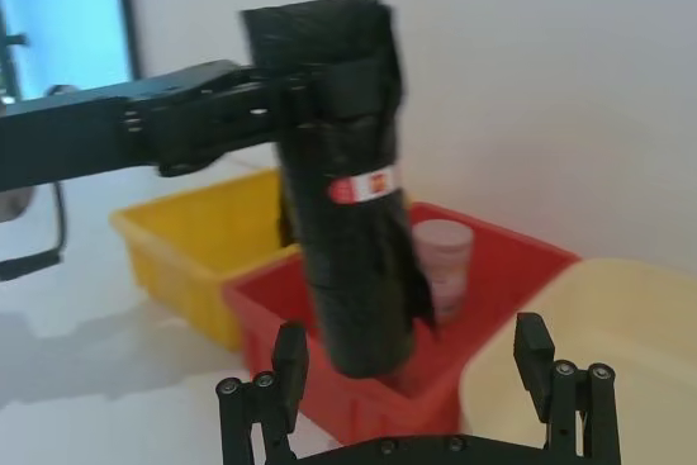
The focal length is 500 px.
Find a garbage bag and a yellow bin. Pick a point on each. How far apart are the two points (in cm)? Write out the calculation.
Garbage bag: pixel (342, 191), depth: about 18.7 cm
Yellow bin: pixel (193, 240), depth: about 50.1 cm
Gap in the image plane: about 18.5 cm
Depth gap = 50.1 - 18.7 = 31.4 cm
Straight-line distance = sqrt(gap in the image plane^2 + depth gap^2) = sqrt(18.5^2 + 31.4^2) = 36.4 cm
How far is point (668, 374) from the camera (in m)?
0.384
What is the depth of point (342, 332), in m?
0.214
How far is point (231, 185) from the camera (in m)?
0.511
